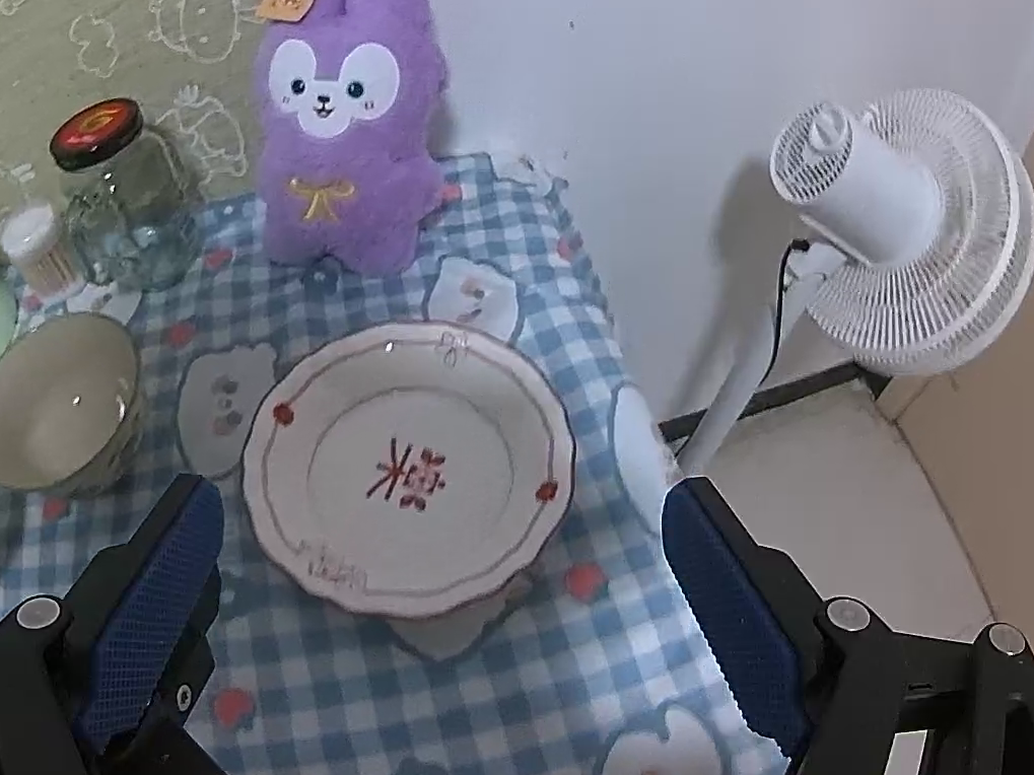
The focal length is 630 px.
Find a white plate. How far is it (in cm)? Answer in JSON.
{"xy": [409, 463], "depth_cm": 34.6}
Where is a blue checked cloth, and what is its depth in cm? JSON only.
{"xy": [573, 697], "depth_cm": 25.8}
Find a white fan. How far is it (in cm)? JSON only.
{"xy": [916, 193], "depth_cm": 42.0}
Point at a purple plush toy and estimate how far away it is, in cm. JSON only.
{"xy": [347, 83], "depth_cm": 37.3}
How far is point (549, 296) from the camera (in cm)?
40.9
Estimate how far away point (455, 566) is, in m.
0.30
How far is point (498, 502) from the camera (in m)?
0.32
